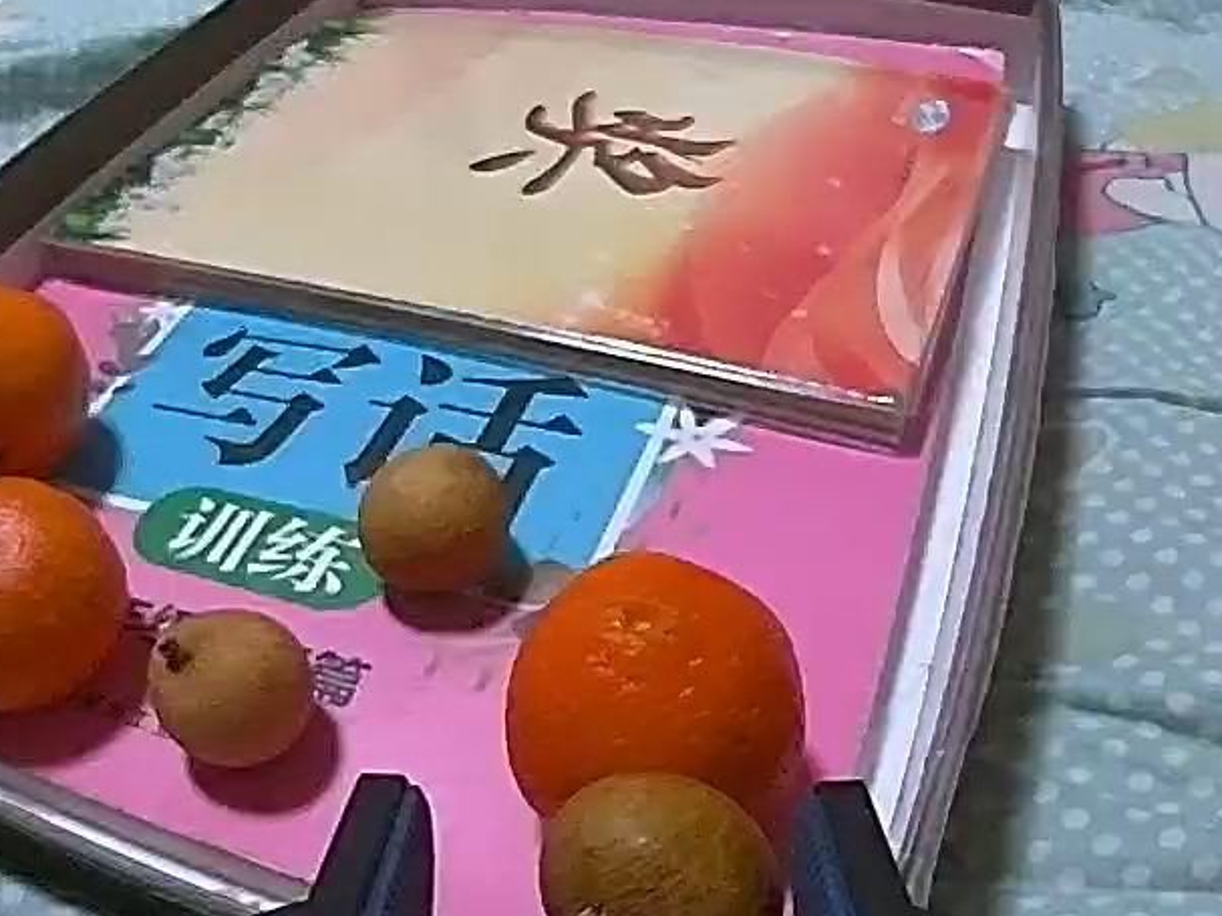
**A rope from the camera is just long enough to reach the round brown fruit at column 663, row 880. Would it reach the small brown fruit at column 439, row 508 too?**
No.

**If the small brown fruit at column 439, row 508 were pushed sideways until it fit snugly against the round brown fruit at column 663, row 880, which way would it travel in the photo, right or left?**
Right.

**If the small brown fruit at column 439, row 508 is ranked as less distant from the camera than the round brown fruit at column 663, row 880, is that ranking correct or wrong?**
Wrong.

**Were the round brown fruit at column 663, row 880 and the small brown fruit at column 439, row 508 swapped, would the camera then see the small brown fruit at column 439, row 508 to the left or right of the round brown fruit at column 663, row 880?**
Right.

